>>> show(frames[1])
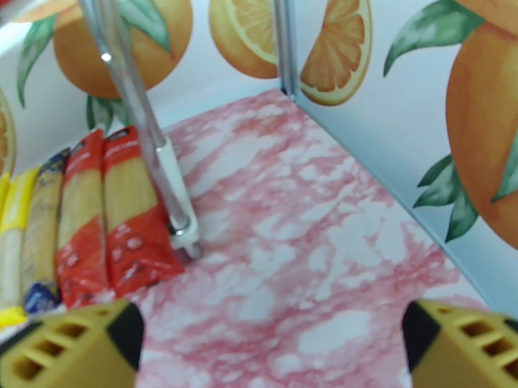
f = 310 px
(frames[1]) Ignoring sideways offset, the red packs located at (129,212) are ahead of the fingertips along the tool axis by 18.7cm.
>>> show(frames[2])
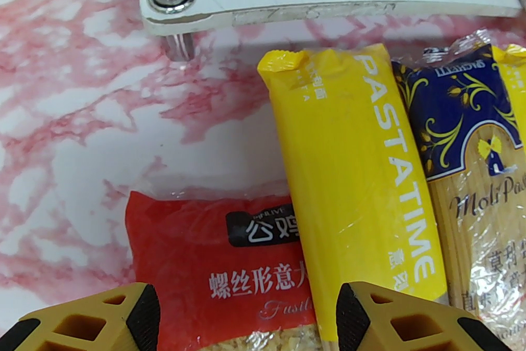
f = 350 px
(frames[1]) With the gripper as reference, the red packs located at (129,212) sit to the left.
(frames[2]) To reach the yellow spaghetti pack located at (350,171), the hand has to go right.
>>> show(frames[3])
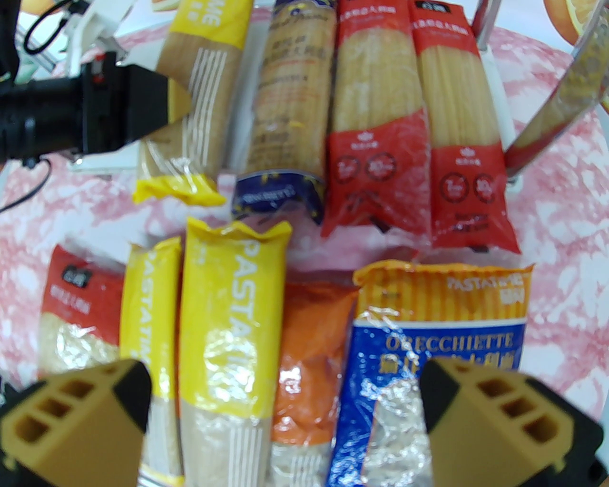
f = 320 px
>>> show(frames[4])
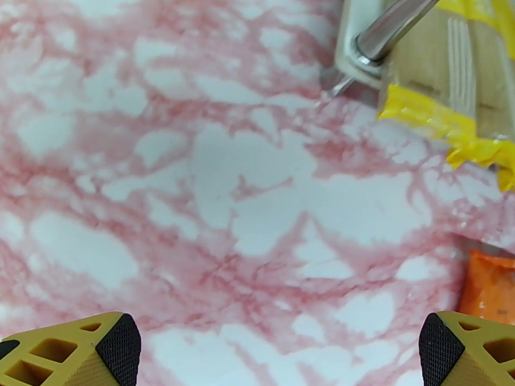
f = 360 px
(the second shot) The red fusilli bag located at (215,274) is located 7.9cm from the end effector's fingertips.
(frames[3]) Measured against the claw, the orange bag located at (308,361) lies right.
